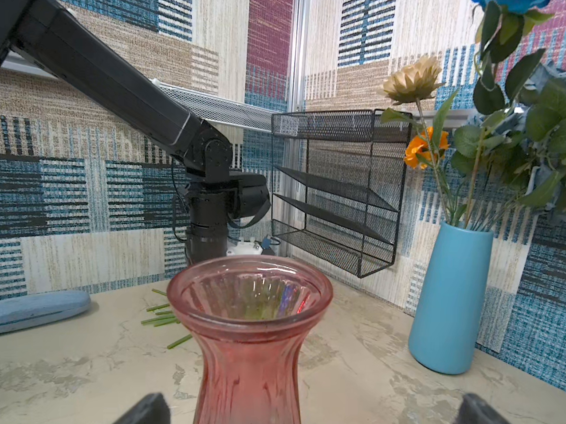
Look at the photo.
> What lateral offset do the fingertips have to make up to be aligned with the blue vase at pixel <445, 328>? Report lengths in centimeters.
right 20.5
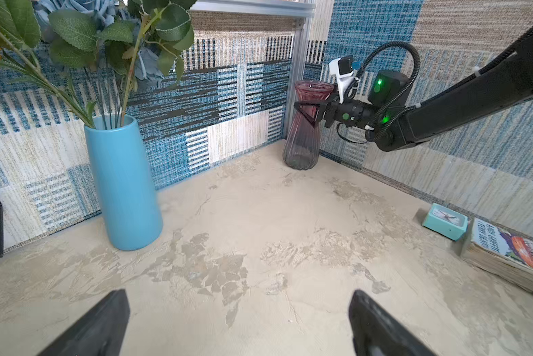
> What lateral offset do the fingertips have to make up to be aligned with the veined leaf at pixel <73, 24>? Report lengths in centimeters.
left 18.3
